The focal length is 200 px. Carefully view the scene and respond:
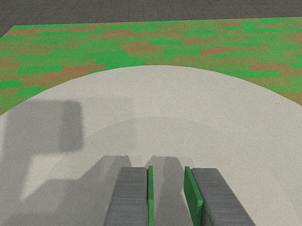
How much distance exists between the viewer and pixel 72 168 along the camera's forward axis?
0.404 feet

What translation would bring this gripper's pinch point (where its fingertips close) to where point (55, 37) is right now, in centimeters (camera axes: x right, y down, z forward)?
(-13.5, -13.1, 17.0)

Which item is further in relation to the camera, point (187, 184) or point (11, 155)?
point (11, 155)

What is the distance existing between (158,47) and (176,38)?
3.8cm

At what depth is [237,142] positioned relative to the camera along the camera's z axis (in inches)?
5.39

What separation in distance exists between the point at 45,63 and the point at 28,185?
0.15 metres

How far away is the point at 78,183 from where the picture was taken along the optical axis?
0.383ft

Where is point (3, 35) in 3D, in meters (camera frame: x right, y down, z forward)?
(-0.201, -0.106, 0.272)

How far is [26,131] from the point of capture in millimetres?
133

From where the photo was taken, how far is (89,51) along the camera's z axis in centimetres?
23.7

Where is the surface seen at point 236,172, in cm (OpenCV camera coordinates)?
(5.2, 3.6, 12.1)

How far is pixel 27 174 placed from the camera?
11.8cm

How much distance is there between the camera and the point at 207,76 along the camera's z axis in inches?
6.77

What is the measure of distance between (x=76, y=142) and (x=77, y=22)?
0.778 ft

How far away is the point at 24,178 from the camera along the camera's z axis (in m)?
0.12

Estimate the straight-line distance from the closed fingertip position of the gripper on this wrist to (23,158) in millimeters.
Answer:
91

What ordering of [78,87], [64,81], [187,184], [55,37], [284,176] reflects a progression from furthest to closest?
[55,37]
[64,81]
[78,87]
[284,176]
[187,184]

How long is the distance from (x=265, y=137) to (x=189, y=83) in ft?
0.23

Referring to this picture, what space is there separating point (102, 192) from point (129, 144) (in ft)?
0.12

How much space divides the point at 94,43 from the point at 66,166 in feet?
0.58

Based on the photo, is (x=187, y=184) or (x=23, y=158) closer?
(x=187, y=184)

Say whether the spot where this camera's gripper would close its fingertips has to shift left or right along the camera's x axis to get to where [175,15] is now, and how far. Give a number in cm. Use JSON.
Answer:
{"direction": "right", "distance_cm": 3.2}

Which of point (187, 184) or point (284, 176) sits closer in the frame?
point (187, 184)

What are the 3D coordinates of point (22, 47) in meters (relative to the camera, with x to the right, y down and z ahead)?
(-0.157, -0.081, 0.245)

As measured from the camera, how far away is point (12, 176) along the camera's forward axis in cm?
11.4

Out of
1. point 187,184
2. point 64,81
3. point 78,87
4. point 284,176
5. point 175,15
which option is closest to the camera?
point 187,184
